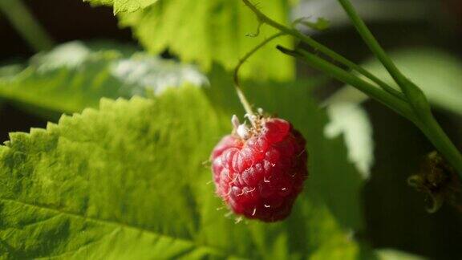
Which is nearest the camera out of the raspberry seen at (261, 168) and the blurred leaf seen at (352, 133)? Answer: the raspberry
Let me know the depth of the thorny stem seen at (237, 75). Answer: roughly 20.3 cm
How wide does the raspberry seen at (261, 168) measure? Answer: roughly 1.6 cm
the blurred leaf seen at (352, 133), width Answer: roughly 1.1 cm
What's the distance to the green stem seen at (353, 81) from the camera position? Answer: roughly 17.6 cm
